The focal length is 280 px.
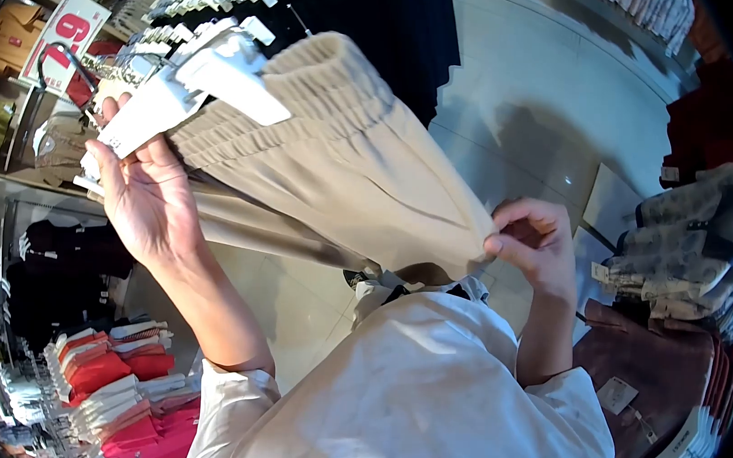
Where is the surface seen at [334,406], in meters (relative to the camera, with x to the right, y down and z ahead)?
(-0.028, 0.174, 0.235)

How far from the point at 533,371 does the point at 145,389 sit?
135.3 cm

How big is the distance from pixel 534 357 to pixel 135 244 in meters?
0.46

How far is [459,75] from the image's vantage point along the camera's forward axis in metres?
1.46

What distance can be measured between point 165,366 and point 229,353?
1306mm

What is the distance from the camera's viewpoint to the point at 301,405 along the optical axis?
0.790 feet

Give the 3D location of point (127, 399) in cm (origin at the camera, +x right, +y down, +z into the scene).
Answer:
(-90.8, 65.8, 62.5)

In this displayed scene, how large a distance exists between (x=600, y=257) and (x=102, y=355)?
2.39 m

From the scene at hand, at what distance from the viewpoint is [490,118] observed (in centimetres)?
142.4

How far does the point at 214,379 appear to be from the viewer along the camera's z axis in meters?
0.27

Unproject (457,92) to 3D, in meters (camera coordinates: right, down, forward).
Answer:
(0.550, -0.810, 1.466)

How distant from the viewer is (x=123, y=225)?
15.4 centimetres

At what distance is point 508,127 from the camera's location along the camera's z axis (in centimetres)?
139.9

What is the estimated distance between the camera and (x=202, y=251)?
21.7cm

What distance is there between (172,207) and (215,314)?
122 mm

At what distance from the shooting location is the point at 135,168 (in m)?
0.18

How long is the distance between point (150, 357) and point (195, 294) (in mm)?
1269

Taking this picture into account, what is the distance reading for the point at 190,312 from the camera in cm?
23.2
